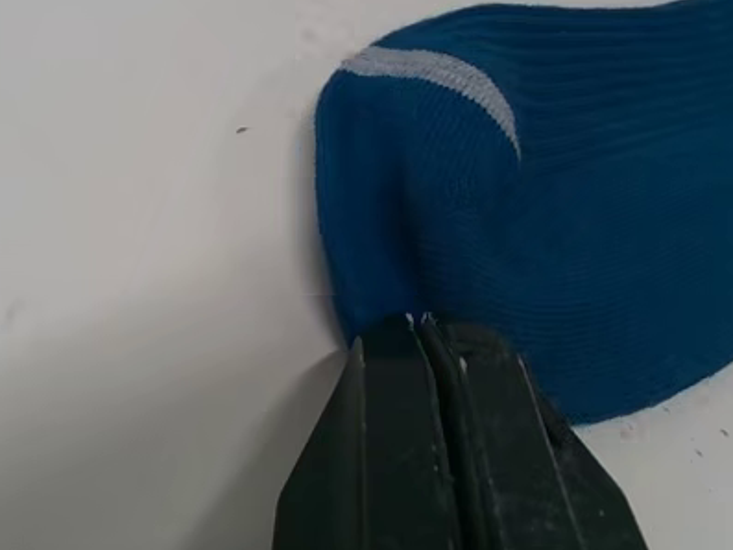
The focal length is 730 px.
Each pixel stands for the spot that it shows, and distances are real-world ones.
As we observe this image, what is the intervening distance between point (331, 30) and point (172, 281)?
2.32 inches

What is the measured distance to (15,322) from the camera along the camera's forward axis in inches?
3.49

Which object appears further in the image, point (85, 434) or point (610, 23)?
point (610, 23)

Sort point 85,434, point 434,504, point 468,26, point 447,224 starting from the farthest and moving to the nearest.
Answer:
point 468,26, point 447,224, point 85,434, point 434,504

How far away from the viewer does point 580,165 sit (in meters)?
0.127

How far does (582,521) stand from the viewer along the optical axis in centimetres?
6.1

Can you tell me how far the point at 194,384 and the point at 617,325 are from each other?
0.062 meters

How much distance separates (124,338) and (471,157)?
0.056 metres

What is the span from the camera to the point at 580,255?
115 mm

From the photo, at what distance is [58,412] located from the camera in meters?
0.085

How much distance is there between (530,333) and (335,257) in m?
0.029

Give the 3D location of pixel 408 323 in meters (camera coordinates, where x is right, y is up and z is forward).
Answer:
(0.005, -0.006, 0.092)

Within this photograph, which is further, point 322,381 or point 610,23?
point 610,23

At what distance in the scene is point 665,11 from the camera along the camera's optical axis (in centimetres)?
16.3

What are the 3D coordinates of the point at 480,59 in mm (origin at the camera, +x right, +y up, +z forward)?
(20, 38, 129)

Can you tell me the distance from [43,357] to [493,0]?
4.57 inches

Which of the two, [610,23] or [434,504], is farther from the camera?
[610,23]

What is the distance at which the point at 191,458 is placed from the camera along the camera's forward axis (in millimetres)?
87

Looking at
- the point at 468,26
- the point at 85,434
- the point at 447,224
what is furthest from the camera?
the point at 468,26

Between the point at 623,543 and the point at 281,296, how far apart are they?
55 millimetres

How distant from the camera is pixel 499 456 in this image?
6.5cm

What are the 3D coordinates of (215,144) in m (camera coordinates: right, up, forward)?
(-0.023, 0.020, 0.111)

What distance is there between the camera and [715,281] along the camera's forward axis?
0.124 m
